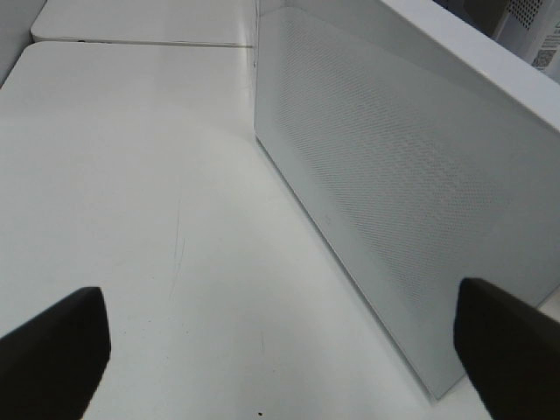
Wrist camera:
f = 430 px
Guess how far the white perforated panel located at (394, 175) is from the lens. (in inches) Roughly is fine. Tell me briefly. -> The distance from the camera to the white perforated panel located at (394, 175) is 13 in.
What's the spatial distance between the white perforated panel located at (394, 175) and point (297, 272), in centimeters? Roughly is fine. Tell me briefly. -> The distance of the white perforated panel located at (394, 175) from point (297, 272) is about 17 cm.
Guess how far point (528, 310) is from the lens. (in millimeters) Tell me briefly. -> The estimated depth of point (528, 310) from the camera is 98 mm.
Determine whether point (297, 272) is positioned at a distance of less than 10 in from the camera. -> no
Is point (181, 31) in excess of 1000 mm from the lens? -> no
